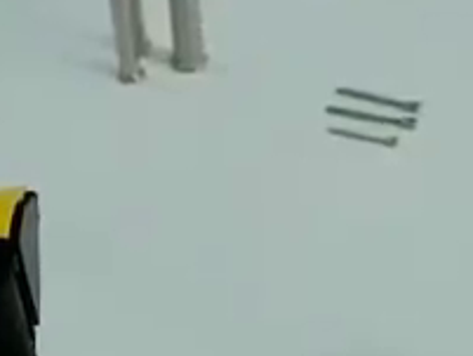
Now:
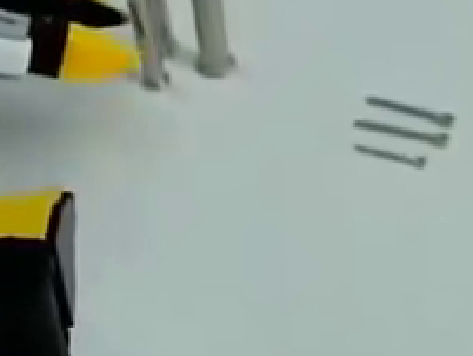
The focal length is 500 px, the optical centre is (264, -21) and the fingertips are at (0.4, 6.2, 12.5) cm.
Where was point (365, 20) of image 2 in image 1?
[332, 24]
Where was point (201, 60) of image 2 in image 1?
[175, 56]
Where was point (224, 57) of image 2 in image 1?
[199, 54]
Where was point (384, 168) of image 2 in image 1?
[357, 150]
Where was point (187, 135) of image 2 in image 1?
[161, 123]
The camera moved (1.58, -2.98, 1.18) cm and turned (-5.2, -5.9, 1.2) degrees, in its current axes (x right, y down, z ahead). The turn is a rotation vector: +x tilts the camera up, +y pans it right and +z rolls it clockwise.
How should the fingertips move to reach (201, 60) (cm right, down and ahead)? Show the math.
Match in image 1: (175, 56)
Lens distortion: small
Corrected for the turn = (175, 56) rotated by (5.2, 5.9, -1.2) degrees = (229, 11)
Disparity in y = 11 - 60 = -49 px
Pixels from centre = 11 - (-21) = 32 px
Depth = (focal length * move down - pixels from centre * move ahead) / disparity = (500 * (-2.98) - 32 * 1.18) / (-49) = (-1490 - 37.76) / (-49) = -1527.76 / (-49) = 31.2 cm
Right of the camera = (x - centre x) * depth / focal length = (201 - 264) * 31.2 / 500 = -3.9 cm
Down from the camera = (y - centre y) * depth / focal length = (60 - (-21)) * 31.2 / 500 = 5.1 cm
Offset = (right, down, depth) - fingertips = (-3.9, 5.1, 31.2) - (0.4, 6.2, 12.5) = (-4.3, -1.1, 18.7) cm
Between the fingers? no
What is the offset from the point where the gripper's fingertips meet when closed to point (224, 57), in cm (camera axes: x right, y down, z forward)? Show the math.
Match in image 1: (199, 54)
Lens distortion: small
Corrected for the turn = (199, 54) rotated by (5.2, 5.9, -1.2) degrees = (252, 8)
Disparity in y = 8 - 57 = -49 px
Pixels from centre = 8 - (-21) = 29 px
Depth = (focal length * move down - pixels from centre * move ahead) / disparity = (500 * (-2.98) - 29 * 1.18) / (-49) = (-1490 - 34.22) / (-49) = -1524.22 / (-49) = 31.1 cm
Right of the camera = (x - centre x) * depth / focal length = (224 - 264) * 31.1 / 500 = -2.5 cm
Down from the camera = (y - centre y) * depth / focal length = (57 - (-21)) * 31.1 / 500 = 4.9 cm
Offset = (right, down, depth) - fingertips = (-2.5, 4.9, 31.1) - (0.4, 6.2, 12.5) = (-2.9, -1.3, 18.6) cm
Between the fingers? no
